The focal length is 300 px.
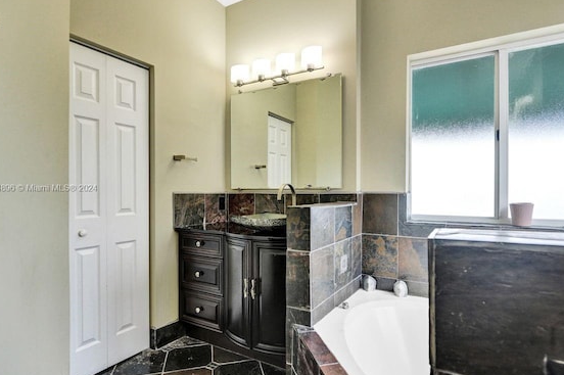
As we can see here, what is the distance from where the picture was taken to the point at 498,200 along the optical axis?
78.7 inches

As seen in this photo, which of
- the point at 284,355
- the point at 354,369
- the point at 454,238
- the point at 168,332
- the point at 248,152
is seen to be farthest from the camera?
the point at 248,152

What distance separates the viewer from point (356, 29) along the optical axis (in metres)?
2.29

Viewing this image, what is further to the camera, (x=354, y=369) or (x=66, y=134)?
(x=66, y=134)

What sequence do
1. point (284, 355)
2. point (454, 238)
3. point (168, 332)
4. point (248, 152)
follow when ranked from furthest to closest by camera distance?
point (248, 152) > point (168, 332) > point (284, 355) > point (454, 238)

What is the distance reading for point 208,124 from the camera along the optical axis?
2820 millimetres

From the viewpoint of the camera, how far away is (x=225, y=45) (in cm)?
300

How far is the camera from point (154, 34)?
236 centimetres

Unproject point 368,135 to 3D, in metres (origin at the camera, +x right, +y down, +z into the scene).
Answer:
(0.68, -0.41, 2.34)

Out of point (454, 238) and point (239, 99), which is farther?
point (239, 99)

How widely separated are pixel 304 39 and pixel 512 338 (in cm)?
264

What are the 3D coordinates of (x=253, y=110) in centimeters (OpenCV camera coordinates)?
(-26, -72, 286)

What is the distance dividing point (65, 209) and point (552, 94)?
114 inches

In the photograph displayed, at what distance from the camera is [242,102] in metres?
2.91

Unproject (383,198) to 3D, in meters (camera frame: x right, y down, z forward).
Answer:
(0.78, 0.09, 2.26)

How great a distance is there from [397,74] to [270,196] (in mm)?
1454

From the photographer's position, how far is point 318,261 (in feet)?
5.63

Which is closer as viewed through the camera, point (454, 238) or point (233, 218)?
point (454, 238)

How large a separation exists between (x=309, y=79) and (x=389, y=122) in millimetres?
760

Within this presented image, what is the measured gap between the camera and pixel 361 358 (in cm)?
153

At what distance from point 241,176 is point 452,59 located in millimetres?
1982

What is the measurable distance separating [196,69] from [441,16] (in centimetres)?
198

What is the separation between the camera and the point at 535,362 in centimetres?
28
